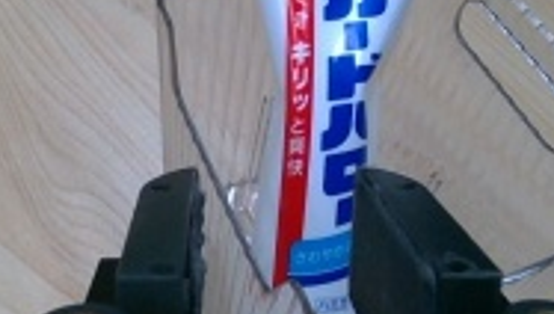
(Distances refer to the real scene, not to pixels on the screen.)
distance between point (268,241) and point (102,220) ... 9.4 centimeters
point (66,108) vs point (268,241) closest ... Point (268,241)
point (66,108) ↔ point (282,241) distance ... 14.3 centimeters
point (102,220) depth value ... 24.8 centimeters
